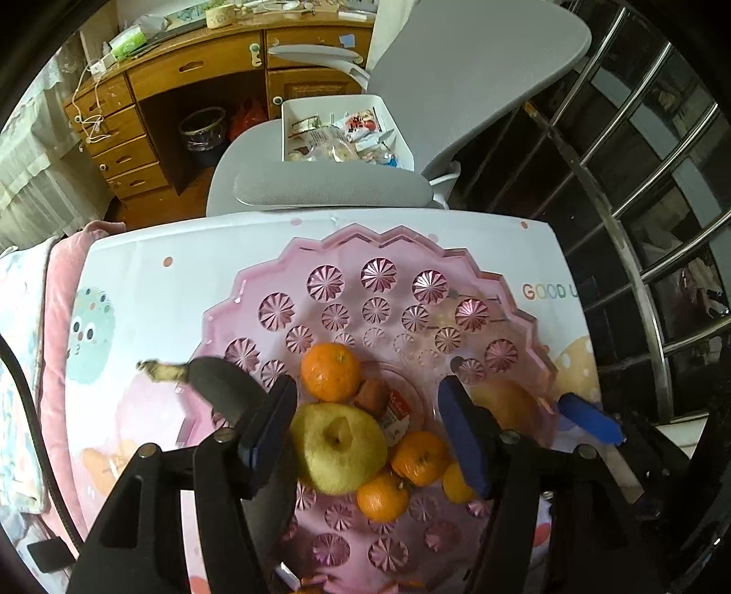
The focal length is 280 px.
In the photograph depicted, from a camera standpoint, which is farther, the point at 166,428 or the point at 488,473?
the point at 166,428

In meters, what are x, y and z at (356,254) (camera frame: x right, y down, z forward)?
(-0.006, -0.042, 0.211)

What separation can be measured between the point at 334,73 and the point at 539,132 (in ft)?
2.16

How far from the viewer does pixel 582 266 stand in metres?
0.40

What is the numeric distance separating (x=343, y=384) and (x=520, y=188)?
0.60 meters

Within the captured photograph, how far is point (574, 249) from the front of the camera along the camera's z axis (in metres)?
0.41

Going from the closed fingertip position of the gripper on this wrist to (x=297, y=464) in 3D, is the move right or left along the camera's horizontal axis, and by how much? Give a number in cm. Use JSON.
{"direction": "left", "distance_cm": 3.8}

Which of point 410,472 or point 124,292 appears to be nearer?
point 410,472

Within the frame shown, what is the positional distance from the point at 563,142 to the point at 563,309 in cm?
35.2

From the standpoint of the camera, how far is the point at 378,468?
0.17 m

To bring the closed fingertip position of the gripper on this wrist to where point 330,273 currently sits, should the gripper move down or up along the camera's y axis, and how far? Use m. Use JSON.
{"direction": "up", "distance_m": 0.063}

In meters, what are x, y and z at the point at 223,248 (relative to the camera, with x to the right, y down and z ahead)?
(-0.145, -0.063, 0.260)

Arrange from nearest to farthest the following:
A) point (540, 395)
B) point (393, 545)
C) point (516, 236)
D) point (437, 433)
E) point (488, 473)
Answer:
1. point (488, 473)
2. point (393, 545)
3. point (540, 395)
4. point (437, 433)
5. point (516, 236)

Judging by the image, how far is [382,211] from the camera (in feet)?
0.98

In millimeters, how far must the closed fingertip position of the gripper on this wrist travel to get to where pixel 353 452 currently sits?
58

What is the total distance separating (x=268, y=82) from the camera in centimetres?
65.1

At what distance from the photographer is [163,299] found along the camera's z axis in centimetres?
23.2

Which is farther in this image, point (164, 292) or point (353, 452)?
point (164, 292)

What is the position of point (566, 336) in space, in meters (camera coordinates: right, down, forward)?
(0.250, 0.033, 0.281)

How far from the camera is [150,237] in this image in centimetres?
25.2

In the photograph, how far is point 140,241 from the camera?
0.25 meters

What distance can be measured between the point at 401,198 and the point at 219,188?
45.4cm

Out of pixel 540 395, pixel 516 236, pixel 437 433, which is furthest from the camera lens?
pixel 516 236

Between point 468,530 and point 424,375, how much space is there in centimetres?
14.1

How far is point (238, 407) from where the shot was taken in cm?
13.9

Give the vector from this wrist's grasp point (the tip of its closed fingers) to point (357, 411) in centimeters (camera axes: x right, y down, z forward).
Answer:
(-0.4, 3.4, 5.2)

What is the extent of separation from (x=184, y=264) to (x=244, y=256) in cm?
6.9
